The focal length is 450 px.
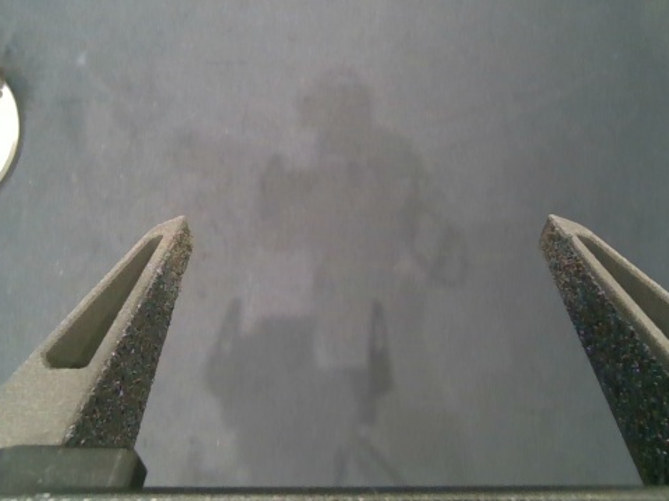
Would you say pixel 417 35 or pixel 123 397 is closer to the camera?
pixel 123 397

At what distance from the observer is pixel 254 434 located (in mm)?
321

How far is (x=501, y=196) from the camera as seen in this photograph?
14.53 inches

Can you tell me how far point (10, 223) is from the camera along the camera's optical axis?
1.037ft

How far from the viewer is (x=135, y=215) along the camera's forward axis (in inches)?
12.94

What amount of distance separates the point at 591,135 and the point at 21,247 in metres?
0.457

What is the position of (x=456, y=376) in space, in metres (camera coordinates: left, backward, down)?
(-0.093, -0.346, 0.096)

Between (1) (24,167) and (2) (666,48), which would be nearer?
(1) (24,167)

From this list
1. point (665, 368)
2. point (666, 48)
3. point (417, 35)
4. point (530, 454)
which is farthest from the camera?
point (666, 48)

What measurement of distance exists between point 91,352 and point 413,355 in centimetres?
28.8

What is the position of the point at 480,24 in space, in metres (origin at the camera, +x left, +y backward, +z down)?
(-0.124, -0.386, -0.193)

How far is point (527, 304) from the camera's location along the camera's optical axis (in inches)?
14.20

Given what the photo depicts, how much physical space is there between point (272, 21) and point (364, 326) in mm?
253

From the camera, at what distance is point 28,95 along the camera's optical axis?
1.079 ft

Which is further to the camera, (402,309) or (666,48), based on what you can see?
(666,48)

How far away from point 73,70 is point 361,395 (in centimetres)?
32.7

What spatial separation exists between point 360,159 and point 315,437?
0.213m

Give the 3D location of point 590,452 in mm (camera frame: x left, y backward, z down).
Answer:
(-198, -352, 157)

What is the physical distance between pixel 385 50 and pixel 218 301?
24.2 cm

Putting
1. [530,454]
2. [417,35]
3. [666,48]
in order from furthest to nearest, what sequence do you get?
[666,48] → [417,35] → [530,454]

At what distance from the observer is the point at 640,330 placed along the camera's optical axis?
8.5 centimetres

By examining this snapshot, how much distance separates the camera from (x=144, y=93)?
34.0 cm

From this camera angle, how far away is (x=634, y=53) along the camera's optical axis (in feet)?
1.322
